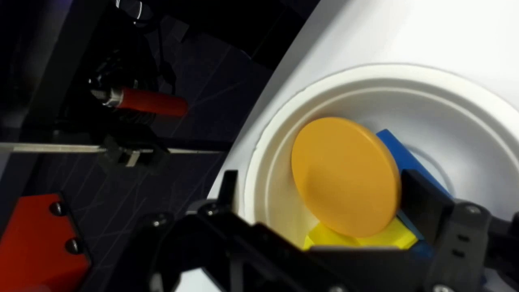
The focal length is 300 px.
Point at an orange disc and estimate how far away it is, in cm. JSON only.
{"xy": [345, 170], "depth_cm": 17.2}
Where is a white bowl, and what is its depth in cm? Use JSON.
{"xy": [453, 122], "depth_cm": 15.9}
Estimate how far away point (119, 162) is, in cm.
20.9
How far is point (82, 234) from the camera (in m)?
1.917
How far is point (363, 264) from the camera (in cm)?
9.0
